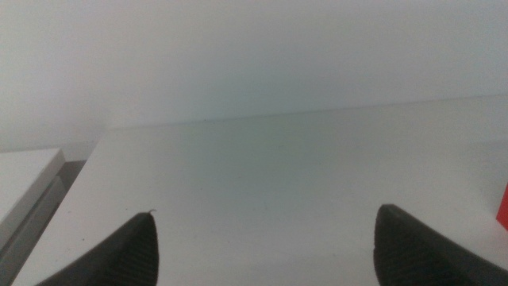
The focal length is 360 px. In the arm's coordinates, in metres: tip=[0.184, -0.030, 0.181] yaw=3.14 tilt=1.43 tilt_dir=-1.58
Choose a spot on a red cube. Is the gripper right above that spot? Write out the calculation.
Red cube: at (504, 208)
Spot straight below the gripper: below the image
Gap right in the image: about 0.249 m
Gap up in the image: about 0.196 m
Image right, in the arm's axes = (cos(yaw), sin(yaw)) = (cos(3.14), sin(3.14)) = (-1.000, 0.002)
Image up, in the arm's axes = (-sin(yaw), cos(yaw)) = (-0.002, -1.000)
Move = gap right * image right + gap up * image up = 0.249 * (-1.000, 0.002) + 0.196 * (-0.002, -1.000) = (-0.249, -0.196) m
New position = tip + move = (0.184, -0.030) + (-0.249, -0.196) = (-0.065, -0.226) m
Distance to move = sqrt((-0.249)^2 + (-0.196)^2) = 0.317 m
Lined up (within 0.02 m)? 0.317 >= 0.02, so no
